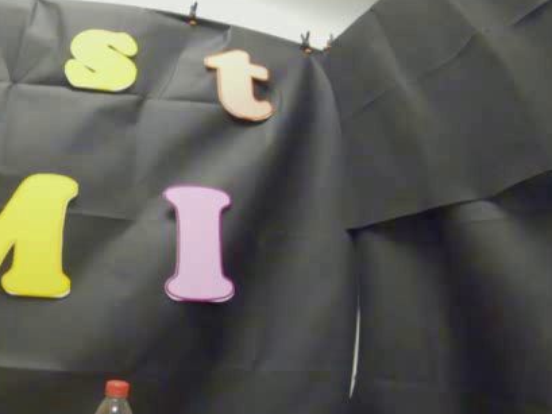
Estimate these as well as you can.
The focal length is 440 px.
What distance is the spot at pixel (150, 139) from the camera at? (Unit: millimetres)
Its depth is about 1048 mm.

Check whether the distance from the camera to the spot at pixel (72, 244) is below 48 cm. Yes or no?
no

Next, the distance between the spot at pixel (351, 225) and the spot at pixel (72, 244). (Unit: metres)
Best guess: 0.702 m.

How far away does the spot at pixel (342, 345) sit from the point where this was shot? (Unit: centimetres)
That's 101.6 cm.

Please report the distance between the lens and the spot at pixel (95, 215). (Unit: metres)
Close to 0.915 m.

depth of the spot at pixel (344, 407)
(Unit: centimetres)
The spot at pixel (344, 407) sits about 96.2 cm away.

